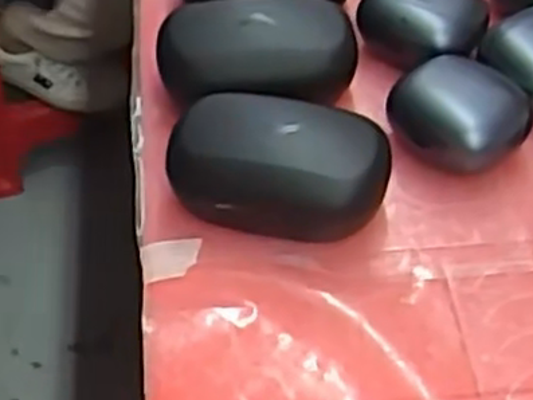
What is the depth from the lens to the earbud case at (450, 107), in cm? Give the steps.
Opposite edges: (387, 114), (532, 114)
True size across the view ≈ 6.3 cm
Apparent size = 532 − 387 = 145 px
Focal length ≈ 910 px
Distance from the camera = focal length × true size / apparent size = 910 × 6.3 / 145 = 39.5 cm
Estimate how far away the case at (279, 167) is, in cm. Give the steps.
Opposite edges: (167, 148), (387, 185)
True size across the view ≈ 8.9 cm
Apparent size = √((387 − 167)² + (185 − 148)²) = 223 px
Distance from the camera = focal length × true size / apparent size = 910 × 8.9 / 223 = 36.3 cm
